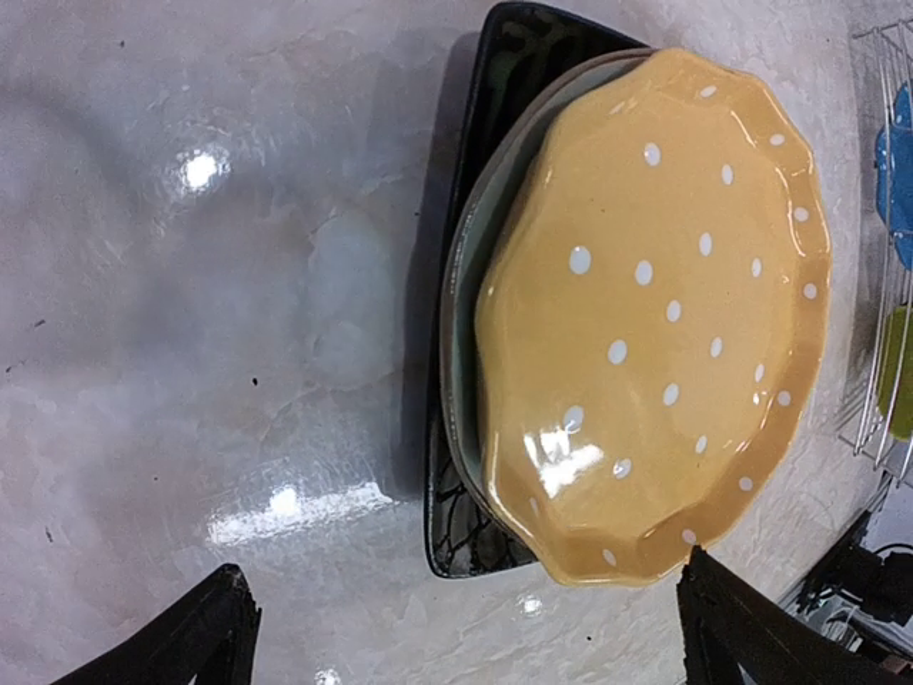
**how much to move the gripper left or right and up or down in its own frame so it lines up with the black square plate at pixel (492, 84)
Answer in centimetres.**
right: 0.9 centimetres / up: 9.5 centimetres

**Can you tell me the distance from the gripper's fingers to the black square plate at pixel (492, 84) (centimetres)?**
12.5 centimetres

